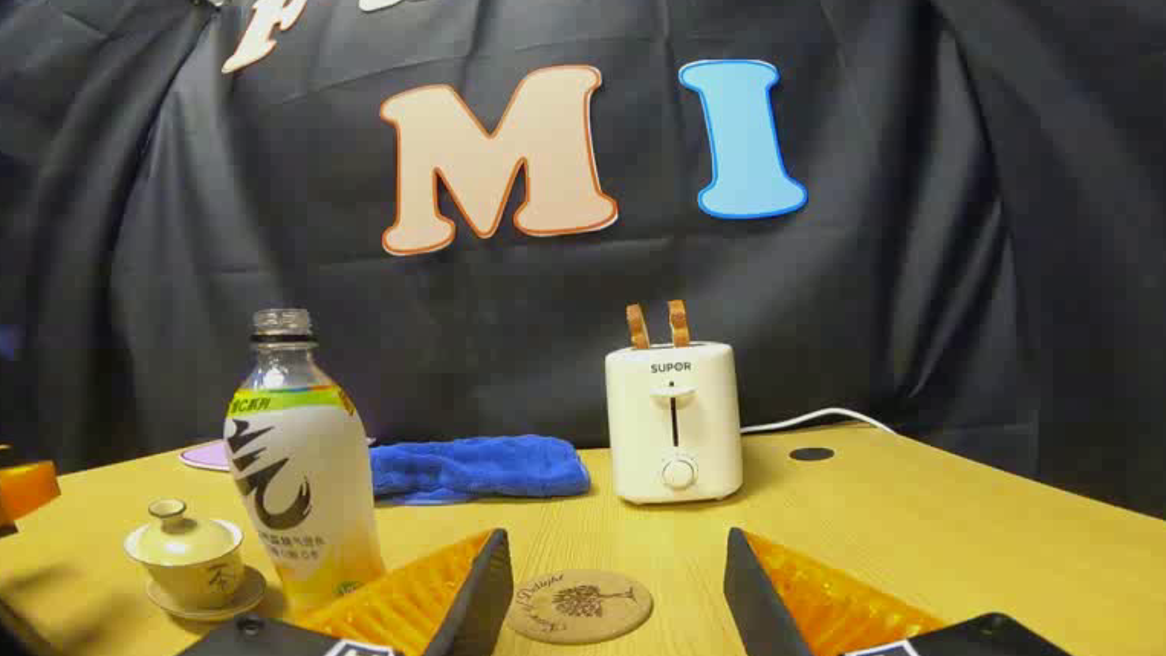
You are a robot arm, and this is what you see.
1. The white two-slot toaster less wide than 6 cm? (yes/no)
No
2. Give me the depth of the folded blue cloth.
Around 51.1 cm
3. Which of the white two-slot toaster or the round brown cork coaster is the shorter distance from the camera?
The round brown cork coaster
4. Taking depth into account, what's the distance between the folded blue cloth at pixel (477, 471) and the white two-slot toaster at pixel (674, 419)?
Around 23.5 cm
